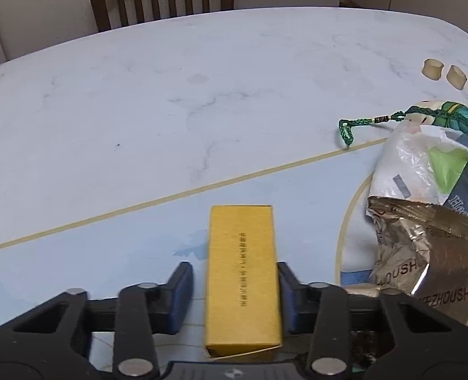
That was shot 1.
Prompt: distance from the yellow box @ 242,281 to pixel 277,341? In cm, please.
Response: 2.7 cm

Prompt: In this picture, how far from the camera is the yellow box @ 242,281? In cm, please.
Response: 12.5 cm

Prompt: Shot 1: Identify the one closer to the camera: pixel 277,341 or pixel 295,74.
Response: pixel 277,341

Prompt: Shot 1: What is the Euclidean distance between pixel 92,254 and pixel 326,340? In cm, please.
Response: 14.7 cm

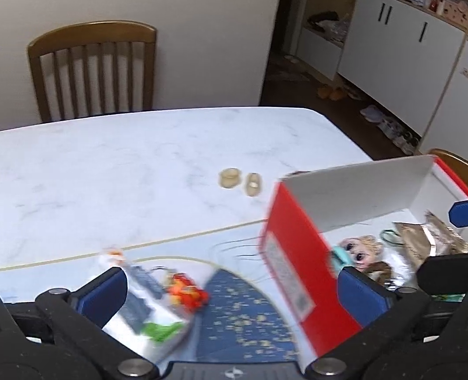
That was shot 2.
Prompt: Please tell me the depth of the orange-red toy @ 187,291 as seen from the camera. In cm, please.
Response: 30.3 cm

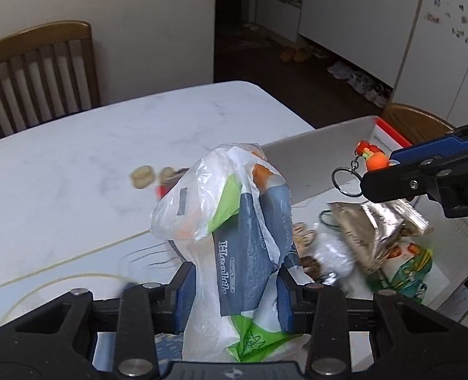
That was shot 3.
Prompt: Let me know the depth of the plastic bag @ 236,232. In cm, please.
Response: 12.9 cm

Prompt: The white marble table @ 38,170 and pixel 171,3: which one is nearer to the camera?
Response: the white marble table @ 38,170

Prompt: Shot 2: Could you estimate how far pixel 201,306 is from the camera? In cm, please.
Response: 31.0 cm

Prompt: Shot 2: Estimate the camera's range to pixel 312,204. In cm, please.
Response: 36.5 cm

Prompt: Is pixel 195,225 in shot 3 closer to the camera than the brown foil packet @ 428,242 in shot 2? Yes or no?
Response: yes

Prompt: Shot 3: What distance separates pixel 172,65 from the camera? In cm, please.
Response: 126.5 cm

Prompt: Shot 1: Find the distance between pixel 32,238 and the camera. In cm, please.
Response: 17.9 cm

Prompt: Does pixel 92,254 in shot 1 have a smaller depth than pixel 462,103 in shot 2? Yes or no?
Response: yes

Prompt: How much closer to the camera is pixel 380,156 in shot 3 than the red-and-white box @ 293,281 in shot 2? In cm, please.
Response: 14.3 cm

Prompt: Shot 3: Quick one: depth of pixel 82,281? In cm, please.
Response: 31.4 cm

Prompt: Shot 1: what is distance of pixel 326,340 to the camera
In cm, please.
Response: 7.0 cm

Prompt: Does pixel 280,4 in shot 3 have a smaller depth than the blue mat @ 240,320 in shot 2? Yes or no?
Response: no

